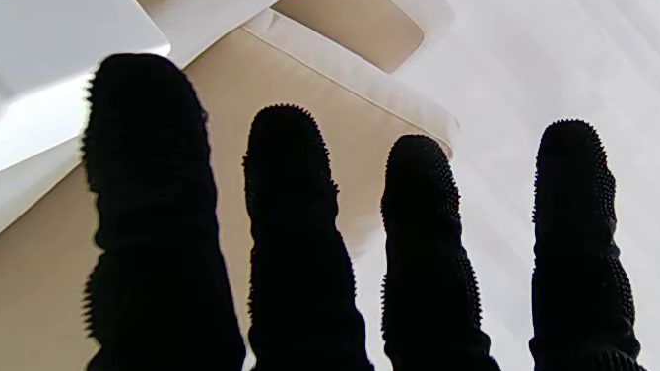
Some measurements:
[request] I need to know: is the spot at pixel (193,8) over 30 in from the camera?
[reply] No.
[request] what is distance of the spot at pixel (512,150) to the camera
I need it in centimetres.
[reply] Around 51.4 cm.
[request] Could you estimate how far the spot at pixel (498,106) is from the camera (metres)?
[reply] Around 0.520 m.
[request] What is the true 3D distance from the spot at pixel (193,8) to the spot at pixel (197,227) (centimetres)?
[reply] Around 40.6 cm.
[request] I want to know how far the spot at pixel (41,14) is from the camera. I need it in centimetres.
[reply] Around 16.3 cm.
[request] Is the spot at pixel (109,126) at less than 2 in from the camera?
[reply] No.
